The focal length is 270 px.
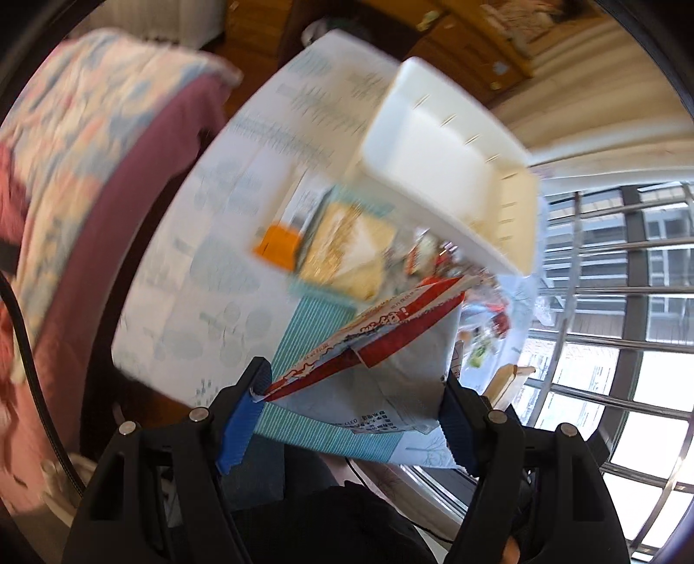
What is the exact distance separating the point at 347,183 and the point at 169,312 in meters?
0.269

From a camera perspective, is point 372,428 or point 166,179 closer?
point 372,428

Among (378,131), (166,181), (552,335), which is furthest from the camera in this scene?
(166,181)

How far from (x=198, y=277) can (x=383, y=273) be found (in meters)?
0.223

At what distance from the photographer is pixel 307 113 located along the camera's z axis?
318 millimetres

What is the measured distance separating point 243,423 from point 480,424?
78 mm

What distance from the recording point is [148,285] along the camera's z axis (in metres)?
0.257

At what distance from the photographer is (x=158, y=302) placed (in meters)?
0.261

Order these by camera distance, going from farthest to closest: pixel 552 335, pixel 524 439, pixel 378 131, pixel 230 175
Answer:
1. pixel 552 335
2. pixel 378 131
3. pixel 230 175
4. pixel 524 439

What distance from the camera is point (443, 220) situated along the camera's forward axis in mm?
297

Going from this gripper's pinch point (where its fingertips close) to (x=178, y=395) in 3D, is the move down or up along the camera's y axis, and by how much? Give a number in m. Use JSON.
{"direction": "down", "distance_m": 0.091}

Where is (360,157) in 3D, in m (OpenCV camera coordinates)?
(0.016, -0.142, 0.253)

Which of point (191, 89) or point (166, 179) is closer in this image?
point (191, 89)

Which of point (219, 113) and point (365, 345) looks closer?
point (365, 345)

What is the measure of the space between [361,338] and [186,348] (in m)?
0.273

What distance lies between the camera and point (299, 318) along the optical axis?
32.0cm

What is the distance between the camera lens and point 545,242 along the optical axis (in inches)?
19.54

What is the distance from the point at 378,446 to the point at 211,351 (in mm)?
275

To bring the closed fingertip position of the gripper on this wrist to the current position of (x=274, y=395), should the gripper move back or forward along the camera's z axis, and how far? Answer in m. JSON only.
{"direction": "back", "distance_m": 0.036}

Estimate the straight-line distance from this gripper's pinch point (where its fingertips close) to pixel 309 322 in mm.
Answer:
198

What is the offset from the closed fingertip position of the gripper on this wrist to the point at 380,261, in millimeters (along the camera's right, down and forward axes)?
(43, -74, 191)

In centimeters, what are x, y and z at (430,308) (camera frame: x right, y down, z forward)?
(2.8, 0.5, 8.3)

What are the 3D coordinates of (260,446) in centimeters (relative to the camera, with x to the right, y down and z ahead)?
(-14.5, 26.4, 39.2)

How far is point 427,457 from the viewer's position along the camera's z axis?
38.8 cm

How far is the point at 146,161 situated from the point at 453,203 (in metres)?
0.613

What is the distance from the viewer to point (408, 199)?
0.283 metres

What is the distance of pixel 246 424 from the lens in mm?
82
